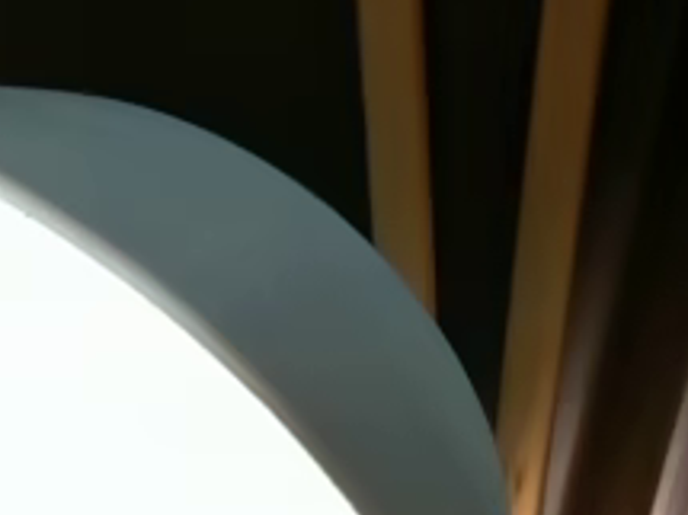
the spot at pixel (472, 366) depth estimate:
5.6in
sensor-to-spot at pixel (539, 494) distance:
5.7in
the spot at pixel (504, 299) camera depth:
5.5in
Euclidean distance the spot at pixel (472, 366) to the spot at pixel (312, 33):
1.9in
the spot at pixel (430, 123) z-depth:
5.3in
